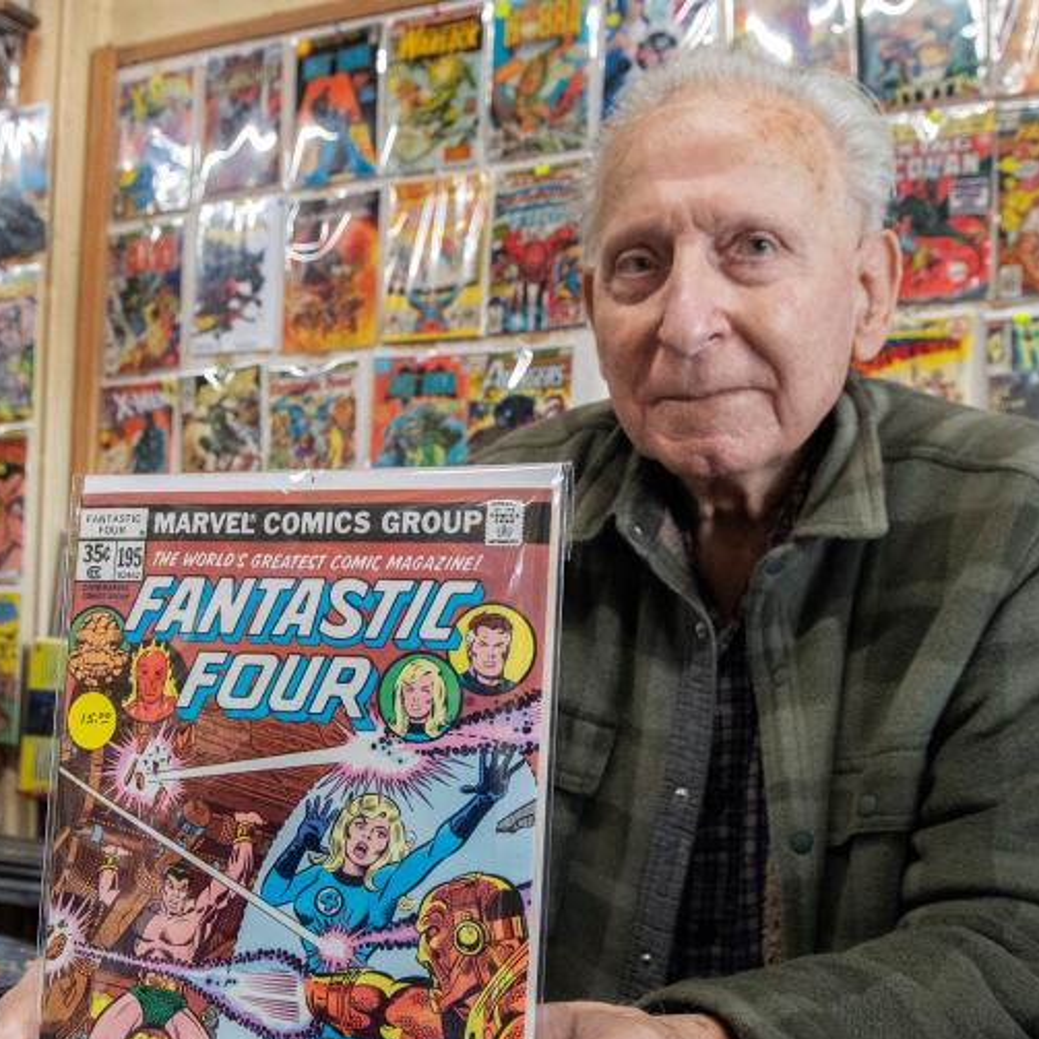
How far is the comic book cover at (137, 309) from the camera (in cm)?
215.6
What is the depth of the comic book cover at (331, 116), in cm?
201.8
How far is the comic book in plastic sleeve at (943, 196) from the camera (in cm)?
163.2
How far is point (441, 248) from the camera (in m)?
1.93
